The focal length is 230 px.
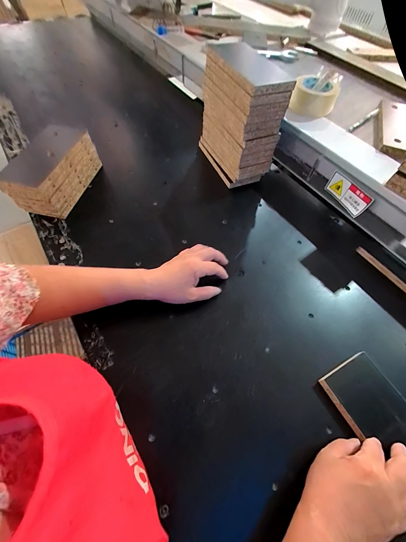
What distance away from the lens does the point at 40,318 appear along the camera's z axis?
324 mm

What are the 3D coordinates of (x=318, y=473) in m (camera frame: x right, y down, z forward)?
(0.136, 0.238, 0.272)

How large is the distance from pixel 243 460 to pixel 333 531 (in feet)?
0.352

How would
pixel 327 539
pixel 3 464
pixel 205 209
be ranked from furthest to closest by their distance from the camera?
pixel 205 209 → pixel 327 539 → pixel 3 464

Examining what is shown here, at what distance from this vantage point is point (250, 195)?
1.894ft

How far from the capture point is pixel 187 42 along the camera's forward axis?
2.666 feet

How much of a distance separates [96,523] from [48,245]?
0.437m

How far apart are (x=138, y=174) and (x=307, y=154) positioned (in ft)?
1.935

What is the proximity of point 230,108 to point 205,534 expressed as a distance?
699 mm

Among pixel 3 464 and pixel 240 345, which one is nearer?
pixel 3 464

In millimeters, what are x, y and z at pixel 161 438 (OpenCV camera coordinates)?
(-55, 224, 310)

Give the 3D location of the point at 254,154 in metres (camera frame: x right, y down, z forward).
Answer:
(0.116, -0.263, 0.523)

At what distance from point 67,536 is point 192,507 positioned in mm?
197

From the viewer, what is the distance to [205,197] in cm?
55.4

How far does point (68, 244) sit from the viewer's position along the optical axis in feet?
1.511

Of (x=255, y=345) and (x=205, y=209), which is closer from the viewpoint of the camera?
(x=255, y=345)

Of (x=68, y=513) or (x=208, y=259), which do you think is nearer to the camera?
(x=68, y=513)

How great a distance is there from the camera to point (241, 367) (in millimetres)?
357

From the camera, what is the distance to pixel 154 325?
391 millimetres

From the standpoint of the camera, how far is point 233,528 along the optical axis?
27.0cm

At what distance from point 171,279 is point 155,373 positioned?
14.4 centimetres

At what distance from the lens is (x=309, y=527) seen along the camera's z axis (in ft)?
0.775

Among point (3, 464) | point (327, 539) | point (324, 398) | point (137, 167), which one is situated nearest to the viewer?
point (3, 464)
